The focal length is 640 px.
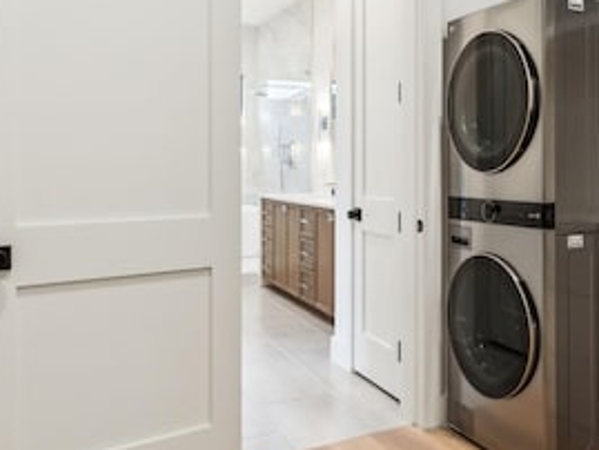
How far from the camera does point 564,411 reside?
220cm

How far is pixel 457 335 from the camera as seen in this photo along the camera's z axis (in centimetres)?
270

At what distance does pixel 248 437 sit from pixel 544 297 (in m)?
1.46

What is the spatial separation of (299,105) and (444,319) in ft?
15.1

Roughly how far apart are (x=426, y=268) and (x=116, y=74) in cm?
143

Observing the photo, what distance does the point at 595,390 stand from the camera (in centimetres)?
226

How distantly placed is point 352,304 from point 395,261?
2.03ft

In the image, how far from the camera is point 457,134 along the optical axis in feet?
8.57

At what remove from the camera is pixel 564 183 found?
6.96ft

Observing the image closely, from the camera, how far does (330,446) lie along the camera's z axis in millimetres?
2779

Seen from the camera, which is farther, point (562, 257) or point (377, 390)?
point (377, 390)

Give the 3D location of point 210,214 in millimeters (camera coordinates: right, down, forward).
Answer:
(-282, -43, 2381)

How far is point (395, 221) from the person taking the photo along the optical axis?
9.94 ft

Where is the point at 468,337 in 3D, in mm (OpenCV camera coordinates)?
(715, 474, 2642)

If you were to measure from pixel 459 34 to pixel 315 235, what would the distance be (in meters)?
2.66

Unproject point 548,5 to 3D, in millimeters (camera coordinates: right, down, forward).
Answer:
(866, -770, 2050)

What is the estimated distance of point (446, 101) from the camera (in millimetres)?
2679

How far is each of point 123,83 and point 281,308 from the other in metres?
3.53

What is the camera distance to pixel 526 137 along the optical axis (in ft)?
7.12

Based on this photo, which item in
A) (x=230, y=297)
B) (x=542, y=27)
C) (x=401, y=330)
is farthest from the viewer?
(x=401, y=330)

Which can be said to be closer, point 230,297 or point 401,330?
point 230,297

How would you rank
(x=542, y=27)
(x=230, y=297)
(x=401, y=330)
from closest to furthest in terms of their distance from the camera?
(x=542, y=27) → (x=230, y=297) → (x=401, y=330)

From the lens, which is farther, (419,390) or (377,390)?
(377,390)
